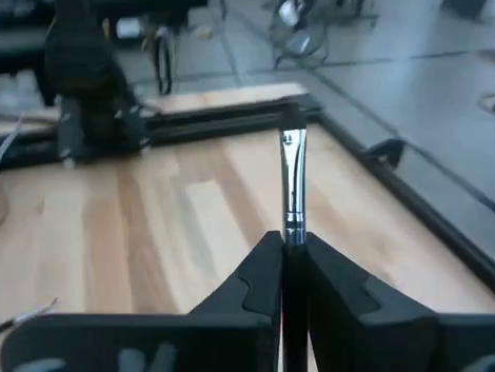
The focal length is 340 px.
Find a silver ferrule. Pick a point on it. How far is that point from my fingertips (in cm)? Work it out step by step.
Where the fingertips would meet: at (290, 242), depth ≈ 10.9 cm
Silver ferrule: at (292, 136), depth ≈ 9.6 cm
Ahead = object depth − fingertip depth = 9.6 − 10.9 = -1.3 cm
Right of the fingertips ≈ -0.1 cm
Down from the fingertips ≈ -3.2 cm
Total distance = √(ahead² + right² + down²) = √((-1.3)² + (-0.1)² + (-3.2)²) = 3.5 cm
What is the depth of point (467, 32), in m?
4.369
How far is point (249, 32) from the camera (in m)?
3.912
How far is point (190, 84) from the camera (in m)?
2.705
